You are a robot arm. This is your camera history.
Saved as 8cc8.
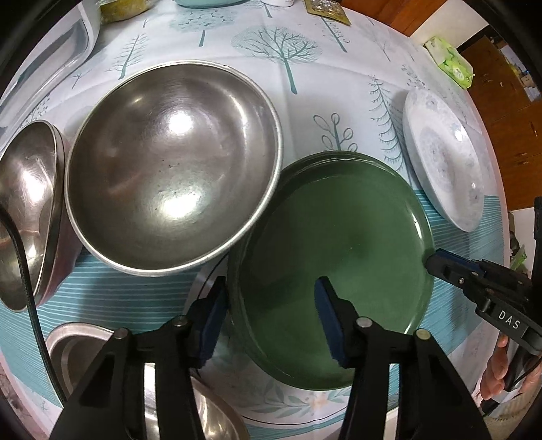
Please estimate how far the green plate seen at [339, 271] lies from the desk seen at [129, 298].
Looks like 14.9 cm.
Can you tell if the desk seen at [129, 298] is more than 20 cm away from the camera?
No.
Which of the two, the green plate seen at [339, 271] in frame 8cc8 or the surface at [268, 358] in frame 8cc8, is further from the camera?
The green plate seen at [339, 271] in frame 8cc8 is the farther one.
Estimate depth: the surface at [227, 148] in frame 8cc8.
Estimated at 9.7 cm.
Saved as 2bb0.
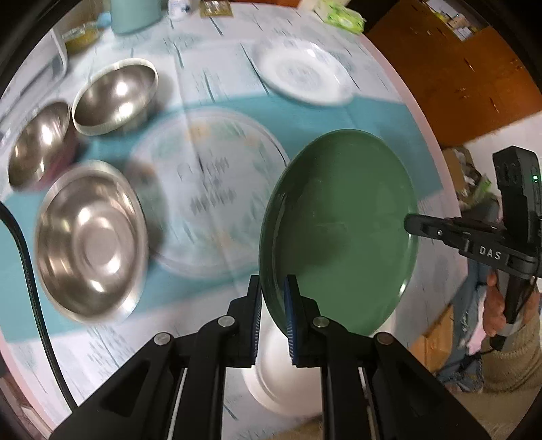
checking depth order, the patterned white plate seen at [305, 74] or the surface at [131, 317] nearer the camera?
The surface at [131, 317] is in front.
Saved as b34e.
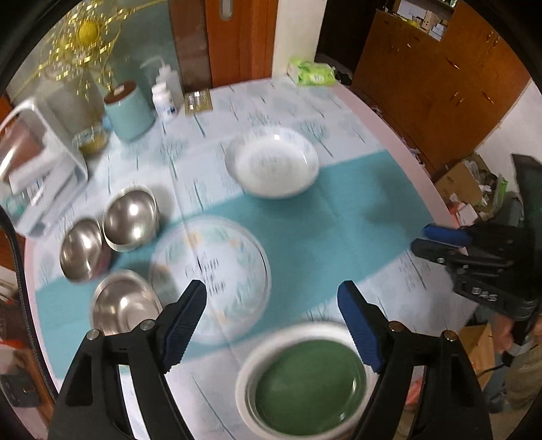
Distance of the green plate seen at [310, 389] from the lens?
Approximately 24.9 cm.
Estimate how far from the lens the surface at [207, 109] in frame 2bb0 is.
Close to 23.5 cm.
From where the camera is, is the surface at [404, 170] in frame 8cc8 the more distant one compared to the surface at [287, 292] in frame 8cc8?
Yes.
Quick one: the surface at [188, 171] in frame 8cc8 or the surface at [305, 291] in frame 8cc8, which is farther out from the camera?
That would be the surface at [305, 291] in frame 8cc8.
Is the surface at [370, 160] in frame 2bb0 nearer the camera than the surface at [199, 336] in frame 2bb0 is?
No.
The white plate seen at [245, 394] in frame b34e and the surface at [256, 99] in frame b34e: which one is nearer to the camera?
the white plate seen at [245, 394] in frame b34e
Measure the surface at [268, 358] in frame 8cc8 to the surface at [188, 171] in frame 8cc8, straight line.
That's roughly 12.1 cm.
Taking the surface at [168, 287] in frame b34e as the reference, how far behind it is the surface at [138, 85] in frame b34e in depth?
About 5.8 cm further away.
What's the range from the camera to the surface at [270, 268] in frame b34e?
The camera is 32.5 cm from the surface at [270, 268] in frame b34e.
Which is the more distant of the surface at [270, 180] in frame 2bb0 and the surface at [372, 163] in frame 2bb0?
The surface at [270, 180] in frame 2bb0 is further away.
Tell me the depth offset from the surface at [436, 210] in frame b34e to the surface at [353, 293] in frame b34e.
Roughly -29.8 cm.
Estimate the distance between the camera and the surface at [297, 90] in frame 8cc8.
The camera is 15.1 cm from the surface at [297, 90] in frame 8cc8.
